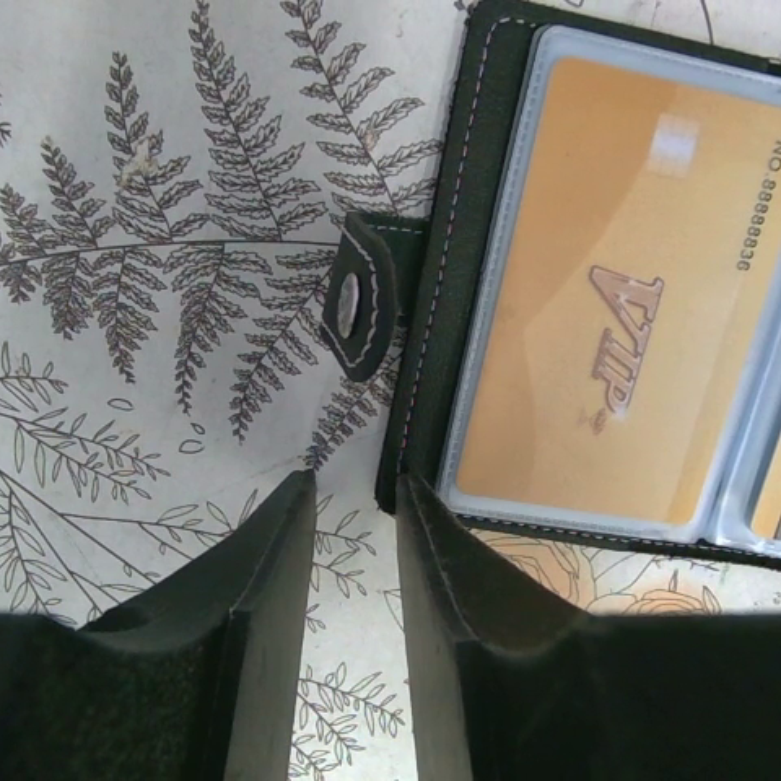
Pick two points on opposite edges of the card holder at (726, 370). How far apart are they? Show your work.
True size ≈ 10.2 cm
Opposite edges: (662, 553), (754, 58)
Size in pixels = sqrt((754 - 662)^2 + (553 - 58)^2) = 503 px
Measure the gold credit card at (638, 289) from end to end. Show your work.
True size ≈ 8.5 cm
Opposite edges: (585, 511), (687, 87)
Size in pixels = sqrt((687 - 585)^2 + (511 - 87)^2) = 436 px
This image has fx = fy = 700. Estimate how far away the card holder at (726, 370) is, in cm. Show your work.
Depth = focal length * true size / size in pixels = 700 * 10.2 / 503 = 14.2 cm
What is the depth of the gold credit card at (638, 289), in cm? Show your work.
Depth = focal length * true size / size in pixels = 700 * 8.5 / 436 = 13.6 cm
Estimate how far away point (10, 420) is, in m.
0.144
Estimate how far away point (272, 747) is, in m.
0.090
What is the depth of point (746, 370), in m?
0.143
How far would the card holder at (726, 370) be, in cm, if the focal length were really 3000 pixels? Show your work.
Depth = focal length * true size / size in pixels = 3000 * 10.2 / 503 = 60.8 cm
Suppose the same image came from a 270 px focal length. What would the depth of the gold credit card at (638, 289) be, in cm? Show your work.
Depth = focal length * true size / size in pixels = 270 * 8.5 / 436 = 5.3 cm
